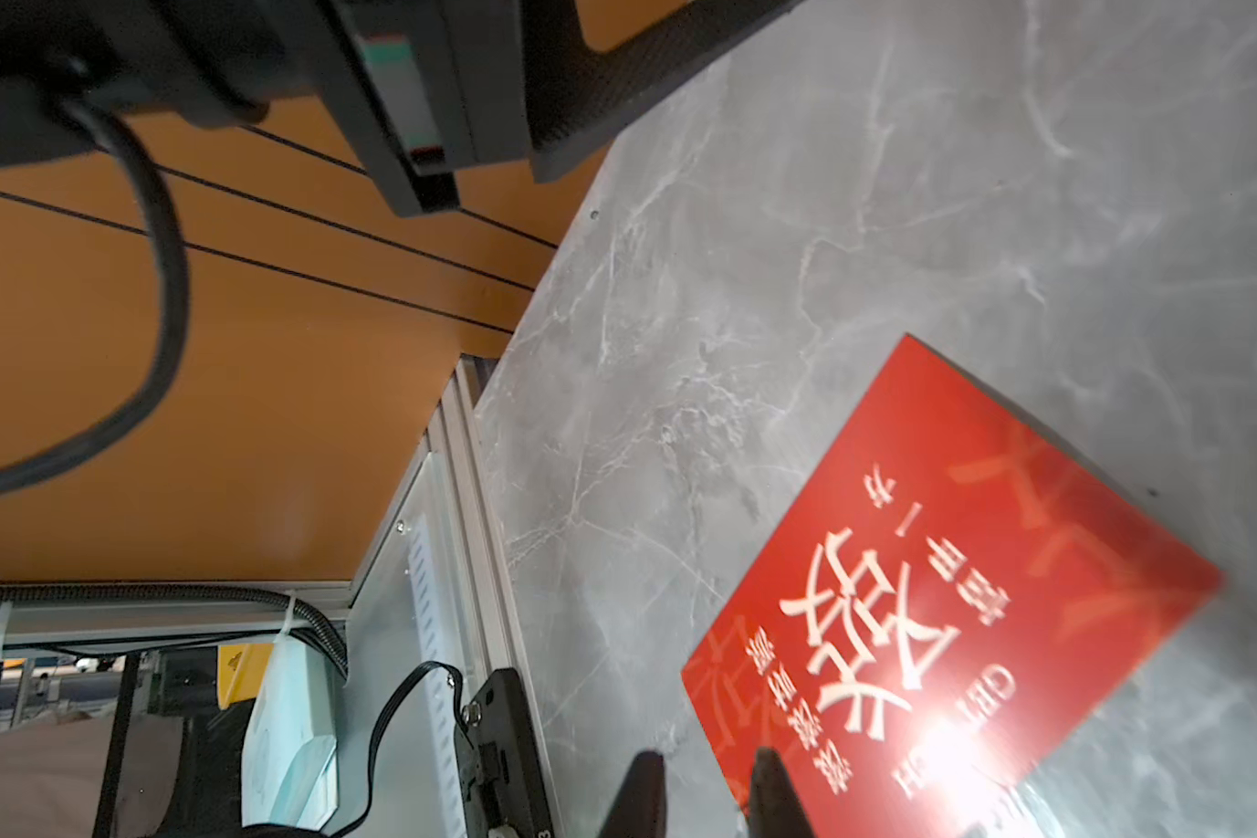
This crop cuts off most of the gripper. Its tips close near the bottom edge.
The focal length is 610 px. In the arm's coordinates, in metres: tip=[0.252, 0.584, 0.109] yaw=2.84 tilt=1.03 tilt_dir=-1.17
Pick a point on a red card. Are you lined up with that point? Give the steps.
Red card: at (957, 596)
Where the gripper would land, going straight down: (969, 716)
Gap right in the image ≈ 0.000 m
Gap up in the image ≈ 0.028 m
Image right, in the arm's axes = (cos(yaw), sin(yaw)) = (cos(2.84), sin(2.84)) = (-0.955, 0.297)
Image up, in the arm's axes = (-sin(yaw), cos(yaw)) = (-0.297, -0.955)
Move = gap right × image right + gap up × image up = 0.000 × (-0.955, 0.297) + 0.028 × (-0.297, -0.955) = (-0.008, -0.027) m
Target = tip + move = (0.252, 0.584) + (-0.008, -0.027) = (0.244, 0.557) m
Distance to move = √((-0.008)² + (-0.027)²) = 0.028 m
Lined up (within 0.02 m)? 0.028 ≥ 0.02, so no
